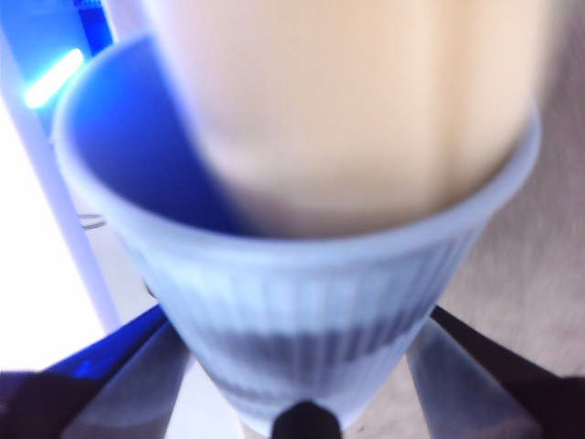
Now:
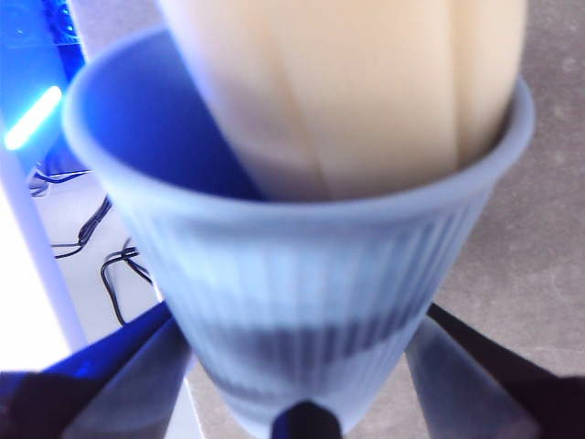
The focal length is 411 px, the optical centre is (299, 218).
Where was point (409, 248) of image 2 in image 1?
moved
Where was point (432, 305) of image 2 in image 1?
on the gripper
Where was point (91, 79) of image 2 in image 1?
moved
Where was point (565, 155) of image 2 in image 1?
out of view
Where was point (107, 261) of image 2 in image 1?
hidden
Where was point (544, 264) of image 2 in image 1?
out of view
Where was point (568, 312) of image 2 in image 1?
out of view
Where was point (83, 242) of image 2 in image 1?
hidden
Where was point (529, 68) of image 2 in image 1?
out of view
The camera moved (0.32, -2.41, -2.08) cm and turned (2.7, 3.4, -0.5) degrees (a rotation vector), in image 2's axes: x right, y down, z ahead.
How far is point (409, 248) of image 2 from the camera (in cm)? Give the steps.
Same point in image 1: it moved, so can't triangulate
Depth ~ 6.2 cm
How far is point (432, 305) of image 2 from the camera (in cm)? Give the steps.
Same point in image 1: it moves with the camera, so can't triangulate
Depth ~ 11.6 cm
